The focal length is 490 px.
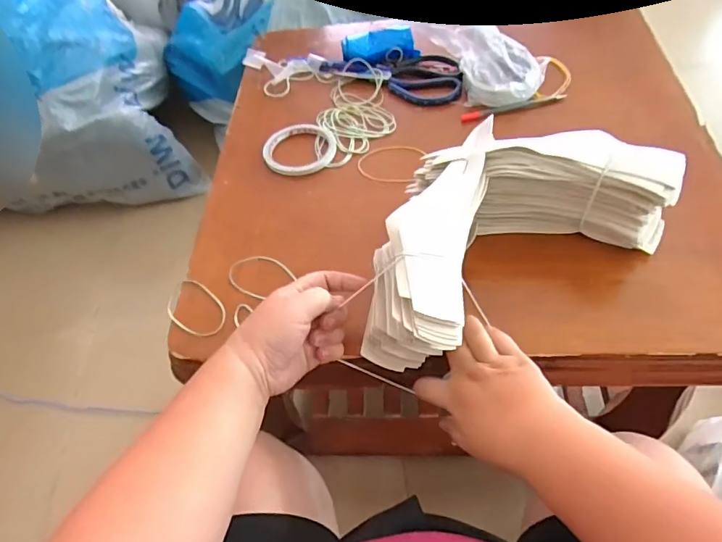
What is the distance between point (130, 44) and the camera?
1.101 metres

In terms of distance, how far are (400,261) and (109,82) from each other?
3.095 ft

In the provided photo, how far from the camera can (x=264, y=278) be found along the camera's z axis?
529 mm

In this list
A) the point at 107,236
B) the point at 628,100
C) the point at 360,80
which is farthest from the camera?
the point at 107,236

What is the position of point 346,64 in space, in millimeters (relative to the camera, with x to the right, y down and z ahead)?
(-22, -307, 728)

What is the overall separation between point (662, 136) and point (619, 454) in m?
0.423

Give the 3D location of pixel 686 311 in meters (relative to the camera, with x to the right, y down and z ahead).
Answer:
(0.314, 0.039, 0.474)

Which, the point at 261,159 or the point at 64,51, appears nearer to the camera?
the point at 261,159

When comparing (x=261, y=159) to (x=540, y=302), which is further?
(x=261, y=159)

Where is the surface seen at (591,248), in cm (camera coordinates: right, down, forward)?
(24.8, -2.4, 52.8)

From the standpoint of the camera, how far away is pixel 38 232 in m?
1.159

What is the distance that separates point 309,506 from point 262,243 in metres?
0.274

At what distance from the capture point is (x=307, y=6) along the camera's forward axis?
38.74 inches

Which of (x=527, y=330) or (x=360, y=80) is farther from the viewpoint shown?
(x=360, y=80)

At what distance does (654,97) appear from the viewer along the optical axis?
632 millimetres

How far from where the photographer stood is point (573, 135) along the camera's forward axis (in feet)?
1.558

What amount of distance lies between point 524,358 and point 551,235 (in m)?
0.181

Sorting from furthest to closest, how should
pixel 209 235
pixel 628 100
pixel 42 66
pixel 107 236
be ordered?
pixel 107 236 → pixel 42 66 → pixel 628 100 → pixel 209 235

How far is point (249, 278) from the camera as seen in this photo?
1.732ft

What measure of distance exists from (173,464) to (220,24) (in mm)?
1102

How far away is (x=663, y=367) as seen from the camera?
1.515 ft

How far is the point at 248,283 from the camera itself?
526mm

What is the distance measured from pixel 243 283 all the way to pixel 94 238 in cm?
79.3
